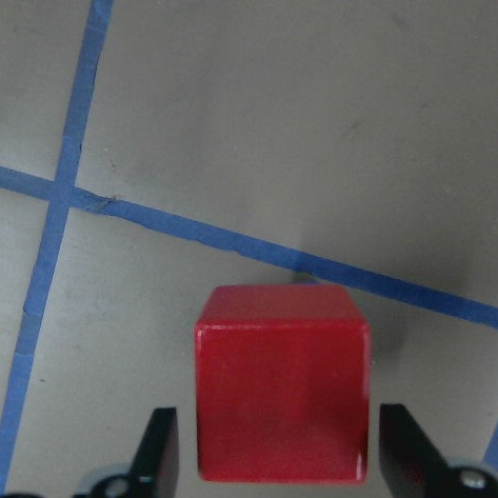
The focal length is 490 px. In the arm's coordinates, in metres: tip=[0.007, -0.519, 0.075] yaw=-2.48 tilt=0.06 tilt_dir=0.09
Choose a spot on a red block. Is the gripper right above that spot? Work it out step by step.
Red block: at (282, 352)
Where the gripper would land: (277, 428)
Error right in the image: about 0.002 m
Error up in the image: about 0.034 m
Image right, in the arm's axes = (cos(yaw), sin(yaw)) = (cos(-2.48), sin(-2.48)) = (-0.789, -0.614)
Image up, in the arm's axes = (-sin(yaw), cos(yaw)) = (0.614, -0.789)
Move = error right * image right + error up * image up = 0.002 * (-0.789, -0.614) + 0.034 * (0.614, -0.789) = (0.019, -0.028) m
Target = tip + move = (0.007, -0.519) + (0.019, -0.028) = (0.026, -0.547) m
Length of the move = sqrt(0.019^2 + (-0.028)^2) = 0.034 m
Lined up (within 0.02 m)? 0.034 >= 0.02, so no
